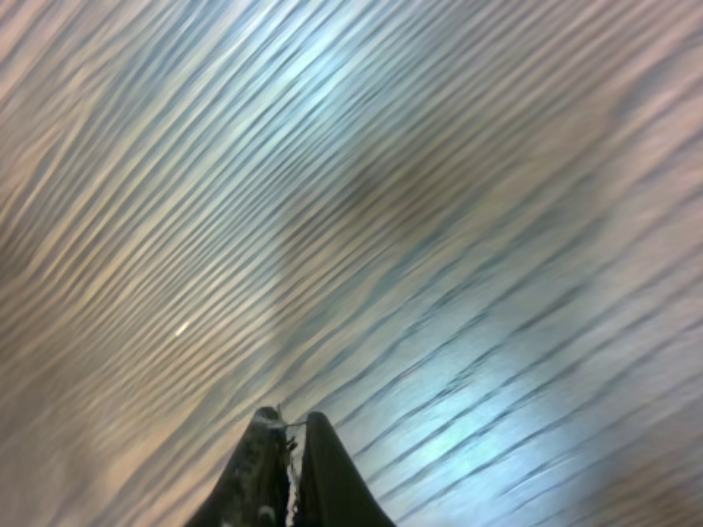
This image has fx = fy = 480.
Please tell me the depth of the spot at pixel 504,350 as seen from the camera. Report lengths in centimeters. about 14.6 cm
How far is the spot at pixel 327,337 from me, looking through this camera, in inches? about 5.8 in
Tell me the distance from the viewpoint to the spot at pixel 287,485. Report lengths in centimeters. about 6.7 cm
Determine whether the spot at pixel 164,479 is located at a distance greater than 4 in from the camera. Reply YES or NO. YES
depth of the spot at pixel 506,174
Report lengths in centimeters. about 13.3 cm
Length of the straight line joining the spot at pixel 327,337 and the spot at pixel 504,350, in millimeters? about 53 mm
